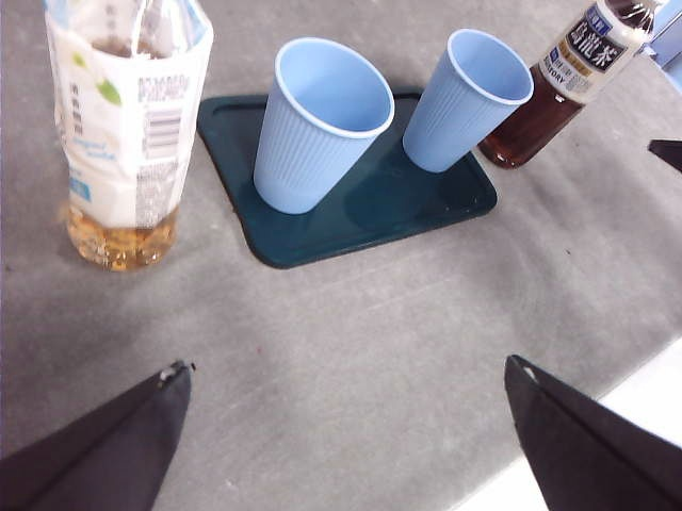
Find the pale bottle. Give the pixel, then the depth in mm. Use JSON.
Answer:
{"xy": [129, 128], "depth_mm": 207}

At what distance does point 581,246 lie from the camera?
51.7 centimetres

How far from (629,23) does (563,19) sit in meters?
0.445

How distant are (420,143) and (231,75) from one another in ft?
0.594

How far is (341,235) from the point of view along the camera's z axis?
393 mm

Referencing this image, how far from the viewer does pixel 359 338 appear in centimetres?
35.9

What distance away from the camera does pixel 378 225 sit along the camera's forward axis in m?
0.414

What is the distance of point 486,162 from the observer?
0.523 meters

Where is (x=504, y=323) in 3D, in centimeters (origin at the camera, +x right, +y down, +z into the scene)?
(13.5, 5.8, 42.3)

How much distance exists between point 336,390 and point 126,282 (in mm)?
155

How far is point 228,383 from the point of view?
0.307 meters

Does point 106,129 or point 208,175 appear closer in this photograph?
point 106,129

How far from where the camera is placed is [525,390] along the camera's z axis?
0.108 m

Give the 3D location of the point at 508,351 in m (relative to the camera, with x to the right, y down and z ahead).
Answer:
(0.134, 0.081, 0.409)

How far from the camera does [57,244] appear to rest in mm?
306

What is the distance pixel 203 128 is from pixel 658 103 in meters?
0.728

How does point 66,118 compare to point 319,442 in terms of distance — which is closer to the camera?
point 66,118

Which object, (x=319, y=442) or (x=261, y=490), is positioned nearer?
(x=261, y=490)
